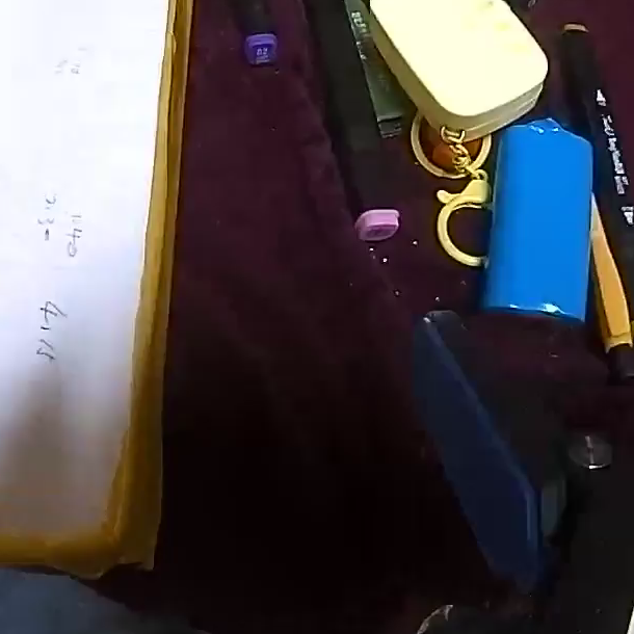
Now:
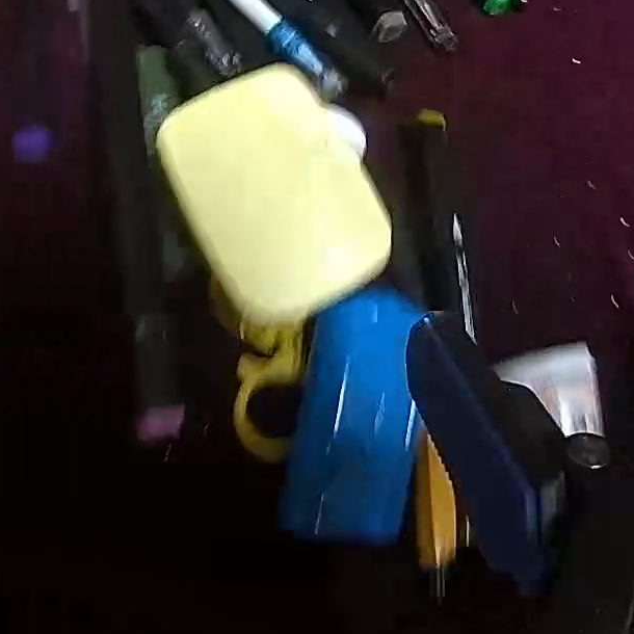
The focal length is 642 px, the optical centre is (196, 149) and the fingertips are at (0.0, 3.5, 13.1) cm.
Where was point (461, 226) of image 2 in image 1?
[605, 98]
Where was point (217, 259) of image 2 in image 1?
[419, 85]
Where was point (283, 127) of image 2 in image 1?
out of view
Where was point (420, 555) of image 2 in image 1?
[602, 335]
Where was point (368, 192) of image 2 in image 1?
[528, 37]
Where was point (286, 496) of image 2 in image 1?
[487, 282]
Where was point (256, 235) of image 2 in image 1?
[446, 63]
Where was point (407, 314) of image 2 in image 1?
[573, 134]
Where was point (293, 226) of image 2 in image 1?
[474, 56]
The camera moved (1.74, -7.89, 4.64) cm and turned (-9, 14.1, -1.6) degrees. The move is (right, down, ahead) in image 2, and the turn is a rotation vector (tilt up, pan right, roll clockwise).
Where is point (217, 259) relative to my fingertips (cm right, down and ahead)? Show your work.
In image 1: (419, 85)
Lens distortion: small
Corrected for the turn = (419, 85) rotated by (9, -14.1, 1.6) degrees = (259, -10)
Disparity in y = -10 − 259 = -269 px
Pixels from centre = -10 − 149 = -159 px
Depth = (focal length × move down − pixels from centre × move ahead) ÷ disparity = (642 × (-7.89) − (-159) × 4.64) ÷ (-269) = (-5065.38 − (-737.76)) ÷ (-269) = -4327.62 ÷ (-269) = 16.1 cm
Right of the camera = (x − centre x) × depth ÷ focal length = (217 − 196) × 16.1 ÷ 642 = 0.5 cm
Down from the camera = (y − centre y) × depth ÷ focal length = (259 − 149) × 16.1 ÷ 642 = 2.8 cm
Offset = (right, down, depth) − fingertips = (0.5, 2.8, 16.1) − (0.0, 3.5, 13.1) = (0.5, -0.7, 3.0) cm
Between the fingers? no
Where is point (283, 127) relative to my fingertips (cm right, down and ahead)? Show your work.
In image 1: out of view, so can't triangulate
Estimated depth ≈ 16.6 cm
Right of the camera = (x − centre x) × depth ÷ focal length = (283 − 196) × 16.6 ÷ 642 = 2.2 cm
Down from the camera = (y − centre y) × depth ÷ focal length = (127 − 149) × 16.6 ÷ 642 = -0.6 cm
Offset = (right, down, depth) − fingertips = (2.2, -0.6, 16.6) − (0.0, 3.5, 13.1) = (2.2, -4.1, 3.5) cm
Between the fingers? no
